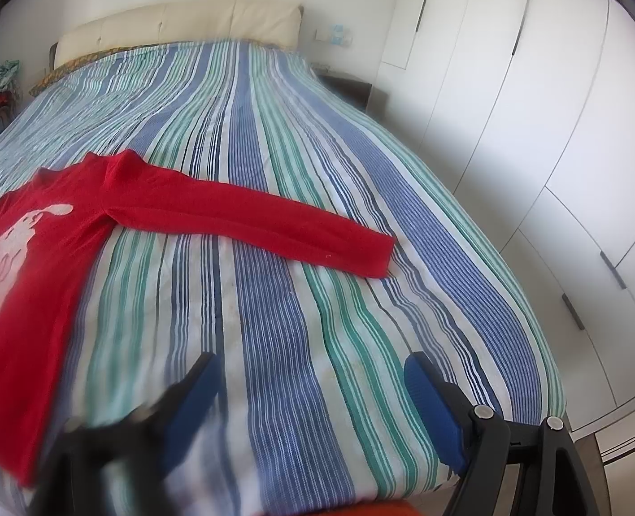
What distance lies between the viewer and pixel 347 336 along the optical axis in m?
0.224

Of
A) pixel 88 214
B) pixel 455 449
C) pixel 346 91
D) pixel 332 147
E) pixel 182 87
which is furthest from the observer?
pixel 346 91

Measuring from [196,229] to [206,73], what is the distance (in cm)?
117.1

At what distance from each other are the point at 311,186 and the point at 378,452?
32.9cm

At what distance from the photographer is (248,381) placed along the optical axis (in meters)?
0.183

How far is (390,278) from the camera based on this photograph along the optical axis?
277 mm

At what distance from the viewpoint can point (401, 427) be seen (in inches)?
6.24

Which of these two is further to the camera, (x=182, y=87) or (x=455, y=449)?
(x=182, y=87)

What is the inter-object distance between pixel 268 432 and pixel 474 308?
0.214 meters

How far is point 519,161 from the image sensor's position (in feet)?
3.072

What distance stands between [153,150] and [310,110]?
399 mm

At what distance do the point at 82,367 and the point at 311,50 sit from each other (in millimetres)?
2140

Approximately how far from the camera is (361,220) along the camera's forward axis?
33.6 centimetres

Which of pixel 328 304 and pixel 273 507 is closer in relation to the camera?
pixel 273 507

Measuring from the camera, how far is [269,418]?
161 millimetres

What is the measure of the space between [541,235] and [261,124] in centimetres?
113.5

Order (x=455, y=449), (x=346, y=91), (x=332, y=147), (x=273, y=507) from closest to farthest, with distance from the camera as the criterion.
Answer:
(x=455, y=449) → (x=273, y=507) → (x=332, y=147) → (x=346, y=91)

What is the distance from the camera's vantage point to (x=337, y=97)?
783 mm

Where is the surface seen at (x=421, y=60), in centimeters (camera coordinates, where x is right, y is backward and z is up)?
(66.4, -135.4, 127.9)

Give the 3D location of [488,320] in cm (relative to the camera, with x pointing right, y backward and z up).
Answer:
(16.4, -22.5, -5.6)

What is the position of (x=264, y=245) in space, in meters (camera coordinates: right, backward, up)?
(-0.054, -0.282, 0.013)

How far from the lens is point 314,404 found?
6.76 inches

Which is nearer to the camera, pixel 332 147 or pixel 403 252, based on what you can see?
pixel 403 252
